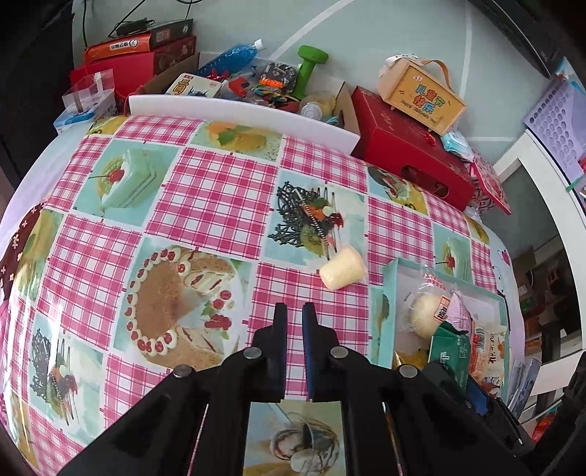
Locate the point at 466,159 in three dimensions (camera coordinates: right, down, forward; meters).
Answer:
(0.464, -0.247, 0.429)

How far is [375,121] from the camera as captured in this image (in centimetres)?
36.0

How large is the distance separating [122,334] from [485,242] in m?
0.604

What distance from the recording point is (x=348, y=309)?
0.735ft

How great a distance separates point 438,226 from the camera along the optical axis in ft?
1.033

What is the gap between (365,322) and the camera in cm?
22.3

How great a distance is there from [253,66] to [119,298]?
566 mm

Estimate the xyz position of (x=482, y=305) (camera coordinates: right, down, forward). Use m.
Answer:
(0.332, 0.093, 0.280)

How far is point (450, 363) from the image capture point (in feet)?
0.373

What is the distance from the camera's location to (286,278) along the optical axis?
0.220 m

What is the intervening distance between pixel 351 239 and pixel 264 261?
0.359ft

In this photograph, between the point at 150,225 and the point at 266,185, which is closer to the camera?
the point at 150,225

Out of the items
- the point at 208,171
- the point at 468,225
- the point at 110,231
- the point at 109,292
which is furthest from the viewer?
the point at 468,225

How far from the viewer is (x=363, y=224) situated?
0.900 ft

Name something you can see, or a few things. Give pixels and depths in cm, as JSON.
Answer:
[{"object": "pudding cup", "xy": [342, 273], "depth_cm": 21.2}]

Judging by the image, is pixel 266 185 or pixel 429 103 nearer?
pixel 266 185

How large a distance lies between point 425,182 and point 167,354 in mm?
535

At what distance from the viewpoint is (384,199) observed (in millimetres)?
298
